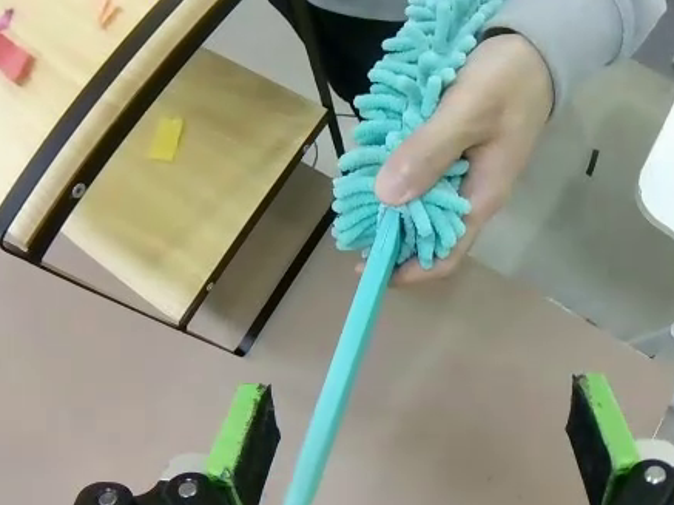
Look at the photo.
Which is closer to the camera if you compare point <662, 318> and point <110, 362>? Point <110, 362>.
Which is closer to the camera if you compare point <619, 397> and point <315, 178>? Point <619, 397>.
Which is closer to the camera if you compare point <563, 128> and point <150, 204>? Point <150, 204>.
What's the distance from my viewpoint to point <299, 243>? 56.6 centimeters.
How far off is point <150, 204> from point <619, 397>? 46.0 centimeters.
Distance, point <563, 128> to point <662, 318>? 61.2 centimeters.
